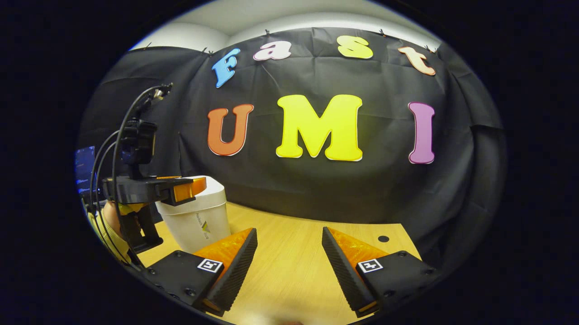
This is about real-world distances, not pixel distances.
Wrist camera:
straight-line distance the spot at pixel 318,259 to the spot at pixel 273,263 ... 152 mm
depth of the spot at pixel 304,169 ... 607 mm
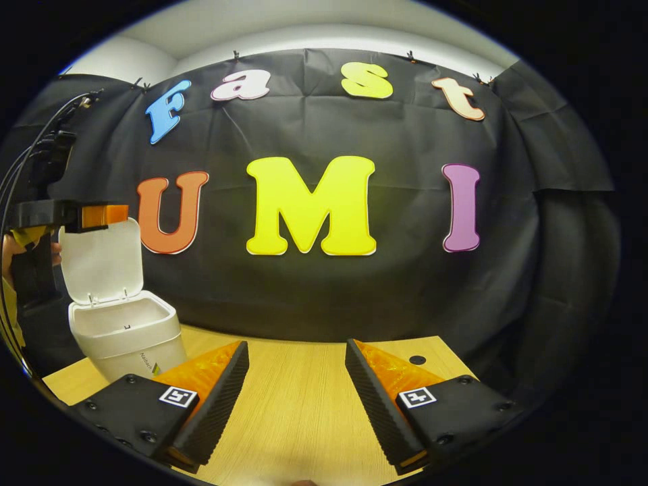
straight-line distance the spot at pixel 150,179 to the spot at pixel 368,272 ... 842 mm
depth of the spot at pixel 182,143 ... 570 mm
